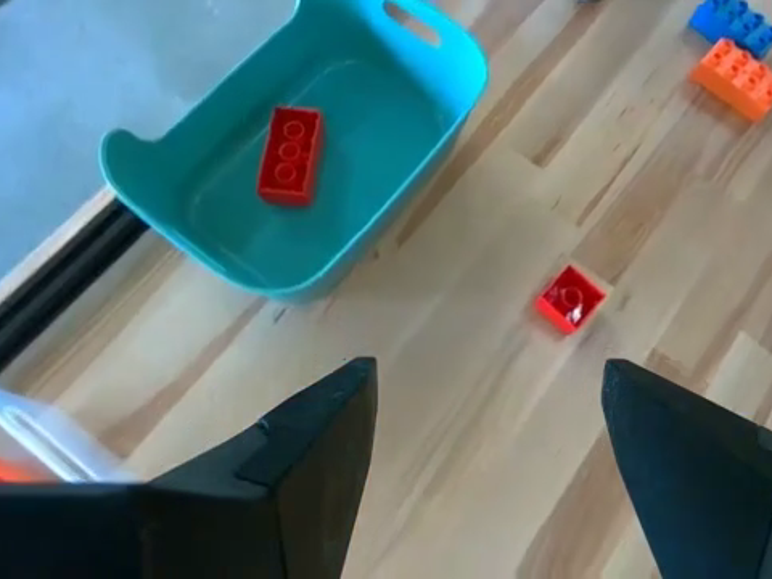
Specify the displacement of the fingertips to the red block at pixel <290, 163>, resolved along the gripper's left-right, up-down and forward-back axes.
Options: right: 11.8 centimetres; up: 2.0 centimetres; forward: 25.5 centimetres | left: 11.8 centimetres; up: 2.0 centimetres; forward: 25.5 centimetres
left: 11.8 centimetres; up: 2.0 centimetres; forward: 25.5 centimetres
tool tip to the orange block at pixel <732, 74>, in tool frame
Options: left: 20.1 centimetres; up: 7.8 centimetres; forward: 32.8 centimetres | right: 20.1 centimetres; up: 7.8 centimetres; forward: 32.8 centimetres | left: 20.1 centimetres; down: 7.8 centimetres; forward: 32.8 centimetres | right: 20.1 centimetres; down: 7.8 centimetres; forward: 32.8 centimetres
right: 20.1 centimetres; up: 7.8 centimetres; forward: 32.8 centimetres
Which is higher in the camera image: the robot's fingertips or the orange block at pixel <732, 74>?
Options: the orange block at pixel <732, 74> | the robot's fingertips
the orange block at pixel <732, 74>
